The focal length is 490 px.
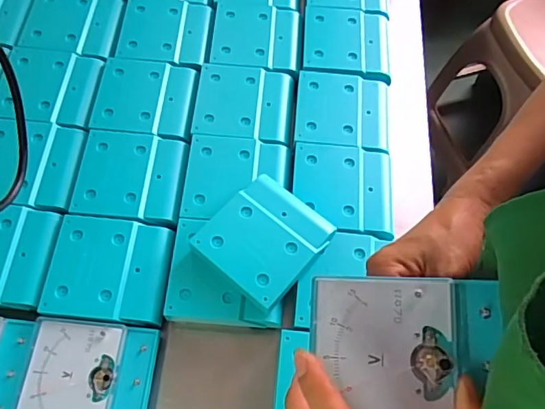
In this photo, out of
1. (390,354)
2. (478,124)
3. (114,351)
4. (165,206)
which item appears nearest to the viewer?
(390,354)

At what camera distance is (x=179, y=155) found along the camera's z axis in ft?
1.795

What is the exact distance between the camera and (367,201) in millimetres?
532

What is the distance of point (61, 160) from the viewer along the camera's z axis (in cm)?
53.5

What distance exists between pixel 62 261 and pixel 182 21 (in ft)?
1.084

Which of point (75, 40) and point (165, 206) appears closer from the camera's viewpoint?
point (165, 206)

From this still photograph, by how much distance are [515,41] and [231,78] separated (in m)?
0.809

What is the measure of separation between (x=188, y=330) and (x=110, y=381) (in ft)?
0.294

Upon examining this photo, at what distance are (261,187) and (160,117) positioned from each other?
15.0 cm

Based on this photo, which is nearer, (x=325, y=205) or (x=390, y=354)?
(x=390, y=354)

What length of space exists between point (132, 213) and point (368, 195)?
0.250m

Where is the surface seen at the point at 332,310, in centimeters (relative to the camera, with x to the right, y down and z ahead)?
(3.7, 6.6, 30.6)

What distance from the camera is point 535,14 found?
1125mm

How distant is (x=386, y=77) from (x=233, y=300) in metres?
0.331

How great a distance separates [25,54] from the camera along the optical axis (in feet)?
1.914

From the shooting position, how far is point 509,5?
44.62 inches

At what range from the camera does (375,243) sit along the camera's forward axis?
20.28 inches

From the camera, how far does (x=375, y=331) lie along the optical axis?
0.298m

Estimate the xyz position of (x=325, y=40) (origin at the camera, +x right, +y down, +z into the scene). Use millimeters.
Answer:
(66, -205, 616)

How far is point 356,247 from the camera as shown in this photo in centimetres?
50.9

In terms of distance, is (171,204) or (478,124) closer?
(171,204)

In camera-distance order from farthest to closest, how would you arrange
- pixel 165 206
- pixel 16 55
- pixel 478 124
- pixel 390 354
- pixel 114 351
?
pixel 478 124 > pixel 16 55 > pixel 165 206 > pixel 114 351 > pixel 390 354

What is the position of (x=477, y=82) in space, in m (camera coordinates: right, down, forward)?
(0.640, -0.380, 1.543)
